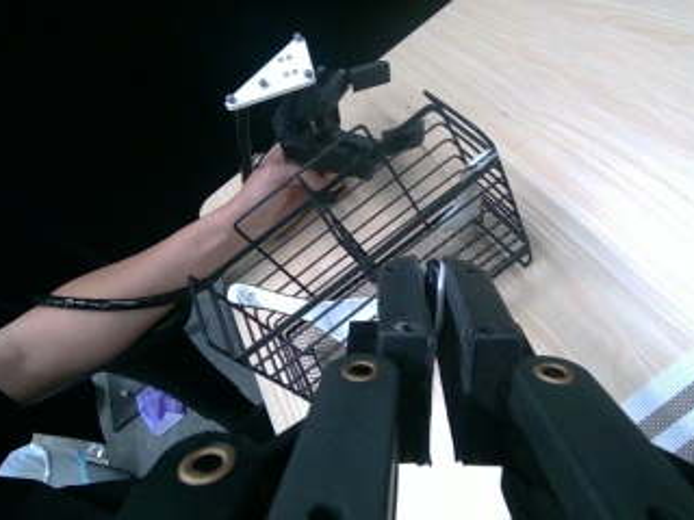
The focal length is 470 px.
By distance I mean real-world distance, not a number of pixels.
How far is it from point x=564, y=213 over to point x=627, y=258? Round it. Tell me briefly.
distance from point x=564, y=213 to point x=627, y=258 is roughly 0.06 m
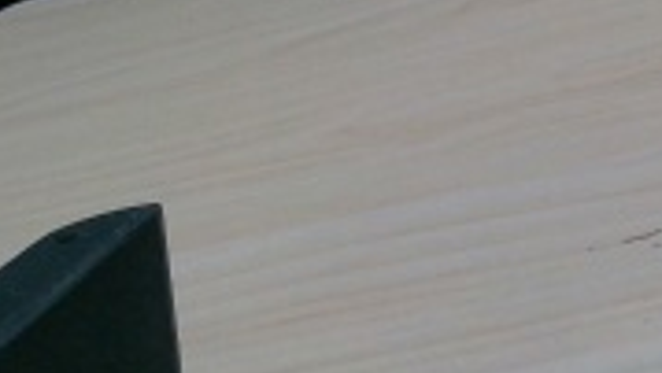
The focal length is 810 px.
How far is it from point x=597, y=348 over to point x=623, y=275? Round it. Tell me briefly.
distance from point x=597, y=348 to point x=623, y=275 is roughly 0.02 m
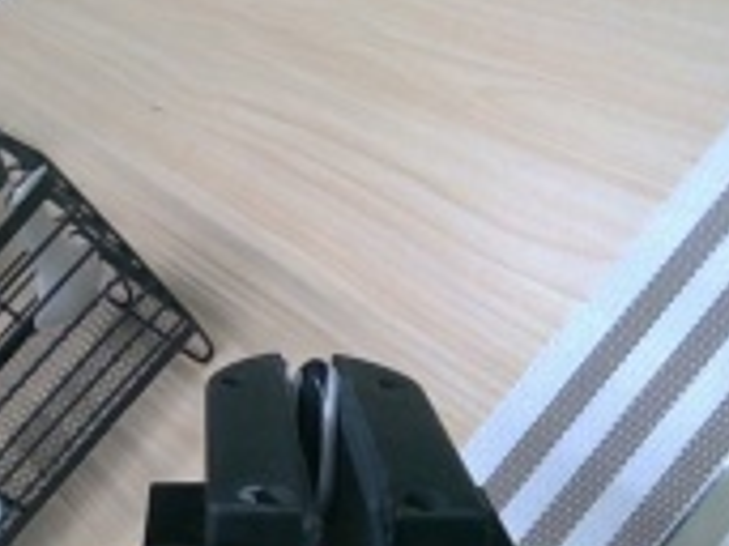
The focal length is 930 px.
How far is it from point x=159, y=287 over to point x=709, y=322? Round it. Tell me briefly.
distance from point x=159, y=287 to point x=709, y=322 is roughly 0.21 m
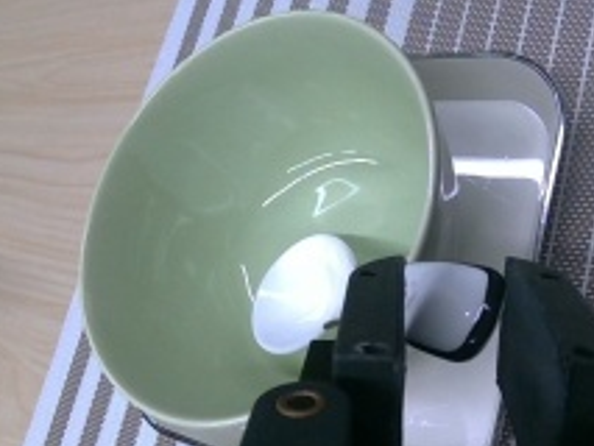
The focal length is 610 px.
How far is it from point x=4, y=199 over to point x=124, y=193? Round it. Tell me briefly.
distance from point x=4, y=199 to point x=124, y=193 is roughly 0.21 m
